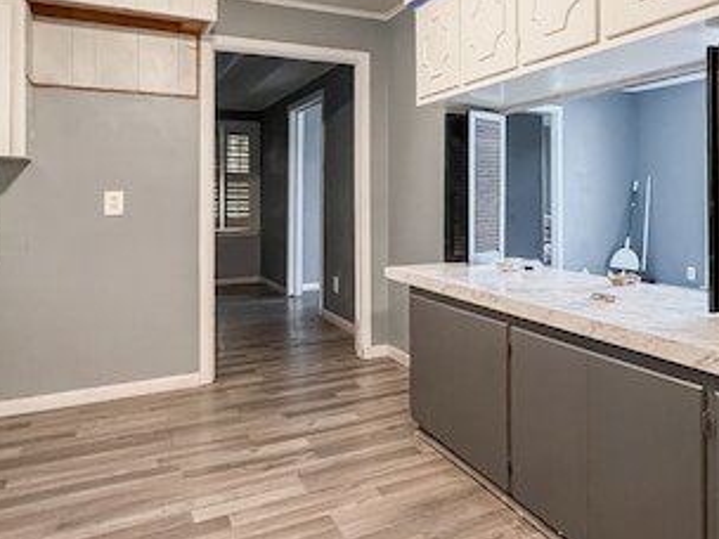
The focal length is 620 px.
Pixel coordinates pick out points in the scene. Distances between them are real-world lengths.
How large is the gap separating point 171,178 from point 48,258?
2.37 ft

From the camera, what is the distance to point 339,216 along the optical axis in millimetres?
5512

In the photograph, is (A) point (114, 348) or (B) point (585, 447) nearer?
(B) point (585, 447)

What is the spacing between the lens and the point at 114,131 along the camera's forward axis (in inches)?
151

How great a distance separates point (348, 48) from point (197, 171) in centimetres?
129

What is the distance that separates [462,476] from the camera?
2.60 metres

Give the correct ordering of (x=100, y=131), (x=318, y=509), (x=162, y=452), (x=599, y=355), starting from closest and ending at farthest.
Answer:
1. (x=599, y=355)
2. (x=318, y=509)
3. (x=162, y=452)
4. (x=100, y=131)

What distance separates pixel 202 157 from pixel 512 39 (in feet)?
7.45

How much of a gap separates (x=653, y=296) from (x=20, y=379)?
3286 mm

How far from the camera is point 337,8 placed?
4207 millimetres

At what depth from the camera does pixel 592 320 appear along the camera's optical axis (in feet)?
5.47

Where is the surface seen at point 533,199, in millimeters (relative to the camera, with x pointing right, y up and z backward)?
(1023, 406, -3479)

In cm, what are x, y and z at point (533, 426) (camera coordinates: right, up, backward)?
(59, -51, -205)

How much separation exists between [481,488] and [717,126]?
5.40 feet

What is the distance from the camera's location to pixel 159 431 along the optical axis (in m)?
3.43

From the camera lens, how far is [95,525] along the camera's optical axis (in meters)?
2.55

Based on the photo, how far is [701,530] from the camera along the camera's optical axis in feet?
4.59

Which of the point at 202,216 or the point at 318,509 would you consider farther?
the point at 202,216

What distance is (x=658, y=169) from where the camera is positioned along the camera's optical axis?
529 cm

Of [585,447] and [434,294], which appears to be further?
[434,294]

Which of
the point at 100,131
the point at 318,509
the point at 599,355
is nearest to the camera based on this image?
the point at 599,355

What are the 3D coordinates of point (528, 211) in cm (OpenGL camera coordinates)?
(99, 34, -347)

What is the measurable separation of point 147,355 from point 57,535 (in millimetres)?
1585
